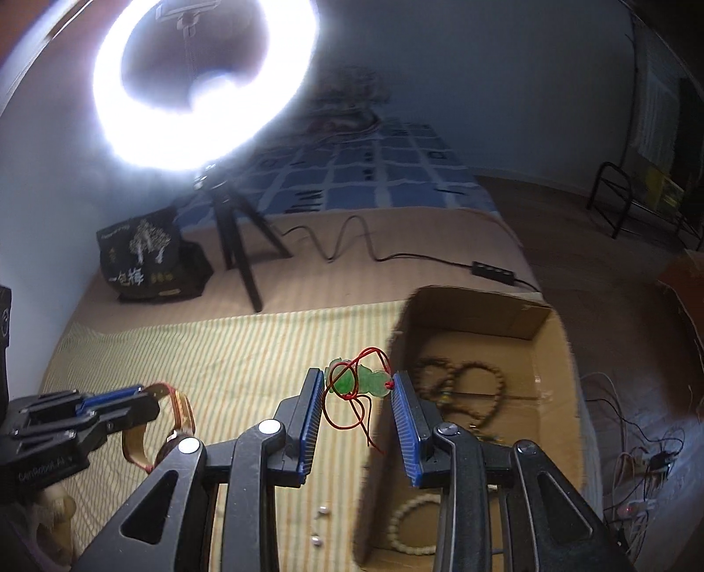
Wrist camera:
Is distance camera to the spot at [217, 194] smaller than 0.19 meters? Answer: no
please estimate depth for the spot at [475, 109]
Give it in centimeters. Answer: 112 centimeters
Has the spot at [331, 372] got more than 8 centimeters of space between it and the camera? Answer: yes
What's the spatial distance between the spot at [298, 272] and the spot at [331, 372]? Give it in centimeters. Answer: 30 centimeters
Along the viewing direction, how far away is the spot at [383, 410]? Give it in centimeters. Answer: 20 centimeters
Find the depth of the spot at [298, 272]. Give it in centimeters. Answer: 41 centimeters
